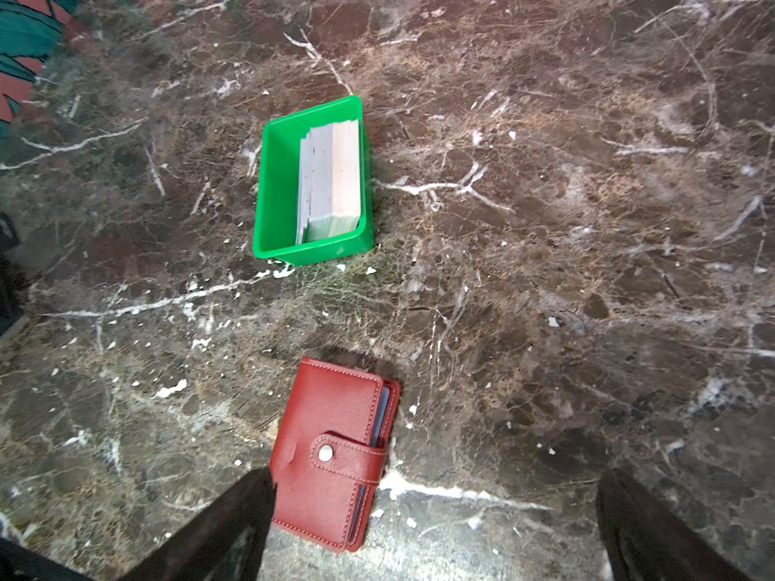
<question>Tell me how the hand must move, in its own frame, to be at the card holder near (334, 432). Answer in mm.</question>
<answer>65 mm left / 88 mm down / 101 mm forward</answer>
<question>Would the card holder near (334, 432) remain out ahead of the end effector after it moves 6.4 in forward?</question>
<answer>no</answer>
